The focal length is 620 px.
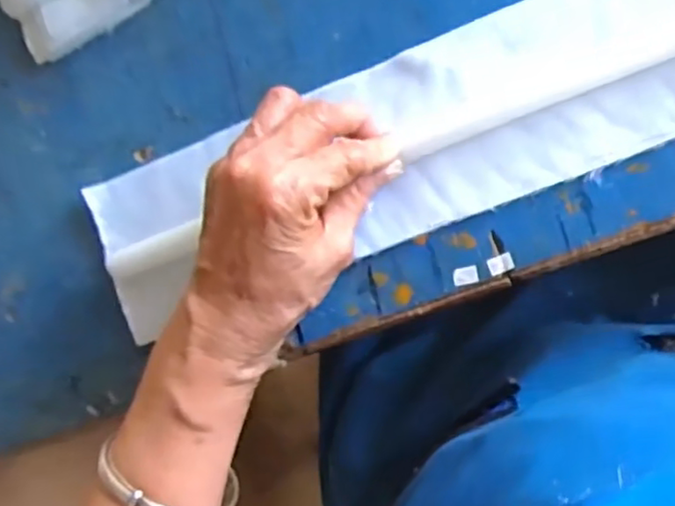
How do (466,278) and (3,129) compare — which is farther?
(3,129)

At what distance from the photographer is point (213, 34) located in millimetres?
359

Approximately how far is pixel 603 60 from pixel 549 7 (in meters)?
0.04

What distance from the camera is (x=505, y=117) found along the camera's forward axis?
11.74 inches

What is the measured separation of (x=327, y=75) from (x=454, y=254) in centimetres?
11.6

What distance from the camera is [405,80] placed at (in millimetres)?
313

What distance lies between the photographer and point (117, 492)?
0.29 meters

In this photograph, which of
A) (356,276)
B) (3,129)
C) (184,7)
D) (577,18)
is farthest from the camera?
(3,129)

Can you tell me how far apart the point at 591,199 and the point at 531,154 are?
0.121 feet

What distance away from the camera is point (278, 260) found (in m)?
0.27

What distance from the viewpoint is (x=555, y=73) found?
0.29 m

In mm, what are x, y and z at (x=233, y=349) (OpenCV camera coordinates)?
(-40, 40, 283)

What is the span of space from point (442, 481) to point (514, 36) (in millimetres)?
215

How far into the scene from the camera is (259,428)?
701 millimetres

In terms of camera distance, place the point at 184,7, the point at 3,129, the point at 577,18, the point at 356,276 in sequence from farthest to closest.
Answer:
the point at 3,129, the point at 184,7, the point at 356,276, the point at 577,18

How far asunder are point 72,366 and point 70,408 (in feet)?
0.07

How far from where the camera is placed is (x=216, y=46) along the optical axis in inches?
14.11

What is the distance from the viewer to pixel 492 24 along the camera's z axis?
29.8 cm

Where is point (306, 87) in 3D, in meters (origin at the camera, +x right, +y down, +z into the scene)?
(-0.014, -0.088, 0.339)

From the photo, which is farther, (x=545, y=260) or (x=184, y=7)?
(x=184, y=7)

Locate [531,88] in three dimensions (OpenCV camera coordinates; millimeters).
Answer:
(96, -82, 292)

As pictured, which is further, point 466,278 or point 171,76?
point 171,76

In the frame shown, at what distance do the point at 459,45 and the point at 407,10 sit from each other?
0.117 ft
